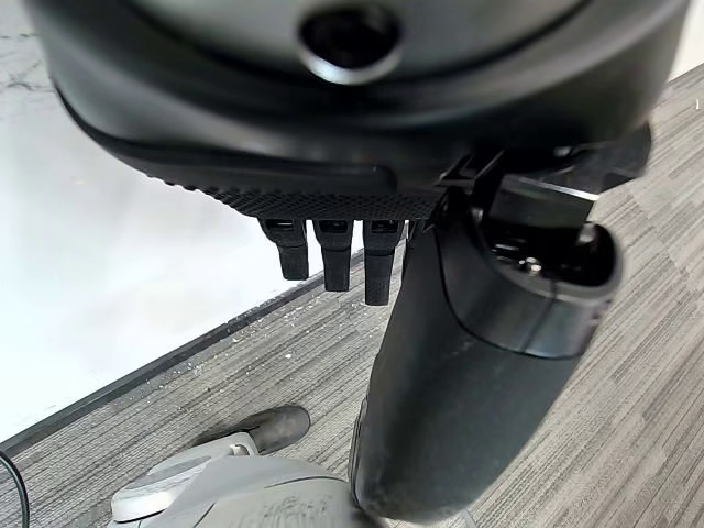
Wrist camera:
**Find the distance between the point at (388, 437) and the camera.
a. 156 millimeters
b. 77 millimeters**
b

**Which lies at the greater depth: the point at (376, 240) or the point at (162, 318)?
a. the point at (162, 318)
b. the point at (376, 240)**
a

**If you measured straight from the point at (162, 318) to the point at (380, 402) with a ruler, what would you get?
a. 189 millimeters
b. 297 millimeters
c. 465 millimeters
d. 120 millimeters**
c

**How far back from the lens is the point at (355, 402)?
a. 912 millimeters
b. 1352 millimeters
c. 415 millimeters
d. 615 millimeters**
d

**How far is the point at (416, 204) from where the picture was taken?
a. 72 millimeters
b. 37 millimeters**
a

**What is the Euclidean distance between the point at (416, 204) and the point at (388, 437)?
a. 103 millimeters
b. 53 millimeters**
b

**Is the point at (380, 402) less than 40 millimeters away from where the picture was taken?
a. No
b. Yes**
a

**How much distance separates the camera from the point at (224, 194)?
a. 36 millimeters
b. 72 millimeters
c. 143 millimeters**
b

